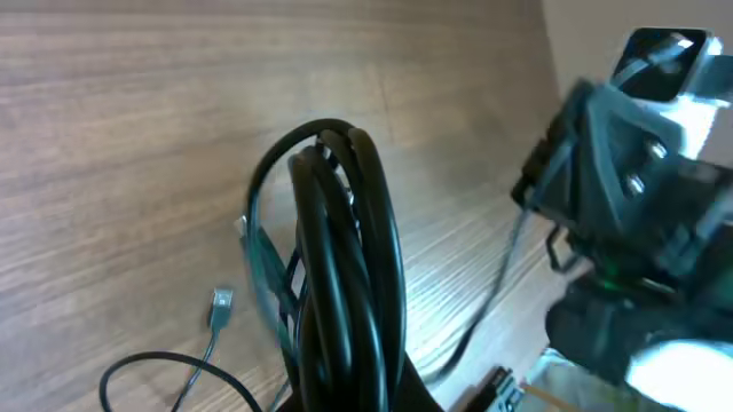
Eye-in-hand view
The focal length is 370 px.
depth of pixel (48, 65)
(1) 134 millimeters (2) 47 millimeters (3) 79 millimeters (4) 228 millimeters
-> 4
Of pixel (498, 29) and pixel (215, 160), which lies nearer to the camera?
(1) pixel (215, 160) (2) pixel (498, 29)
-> 1
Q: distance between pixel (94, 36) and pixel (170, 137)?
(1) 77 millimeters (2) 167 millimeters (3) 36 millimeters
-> 1
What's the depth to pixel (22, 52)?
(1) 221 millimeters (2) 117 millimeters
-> 1
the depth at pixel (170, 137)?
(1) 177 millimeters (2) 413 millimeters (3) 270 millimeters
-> 3
